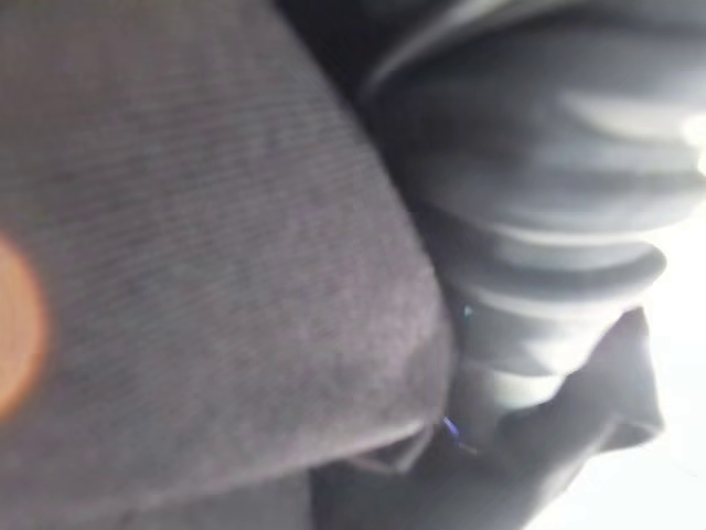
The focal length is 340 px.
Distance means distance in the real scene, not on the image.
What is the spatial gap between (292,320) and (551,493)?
7.7cm

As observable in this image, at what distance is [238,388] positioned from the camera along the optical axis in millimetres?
48

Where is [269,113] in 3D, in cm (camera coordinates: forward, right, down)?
(6.9, -1.8, -3.5)

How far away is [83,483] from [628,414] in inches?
3.97

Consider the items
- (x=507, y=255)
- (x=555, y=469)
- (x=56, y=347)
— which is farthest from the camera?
(x=555, y=469)

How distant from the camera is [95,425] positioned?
0.126 ft

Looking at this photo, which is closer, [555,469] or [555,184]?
[555,184]

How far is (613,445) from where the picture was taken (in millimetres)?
80

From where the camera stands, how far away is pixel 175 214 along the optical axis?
6.1 centimetres

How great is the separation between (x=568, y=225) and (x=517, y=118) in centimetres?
2.3

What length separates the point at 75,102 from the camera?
2.01 inches

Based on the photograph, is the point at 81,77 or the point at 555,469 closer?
the point at 81,77

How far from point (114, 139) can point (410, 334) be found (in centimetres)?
6.0

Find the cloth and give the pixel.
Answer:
(188, 275)

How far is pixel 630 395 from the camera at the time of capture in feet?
0.26

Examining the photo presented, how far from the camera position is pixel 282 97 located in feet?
0.23

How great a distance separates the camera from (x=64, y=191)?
51mm

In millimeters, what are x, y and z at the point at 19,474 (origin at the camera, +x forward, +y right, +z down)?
(37, -37, 20)
